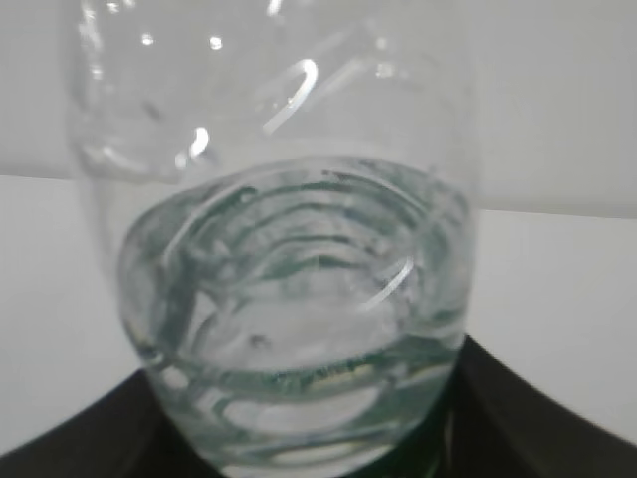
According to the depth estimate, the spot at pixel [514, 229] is 0.406 meters from the camera.
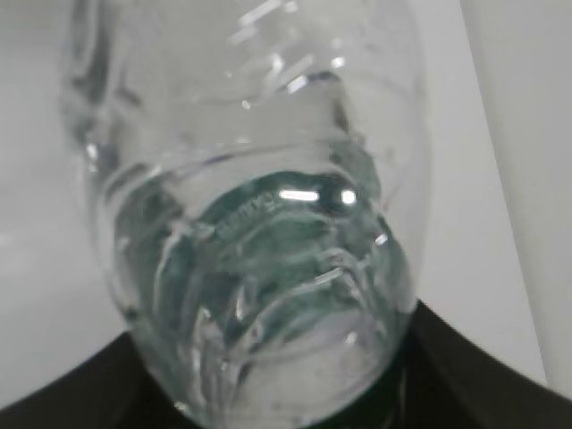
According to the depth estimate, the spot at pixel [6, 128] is 0.210 meters from the camera.
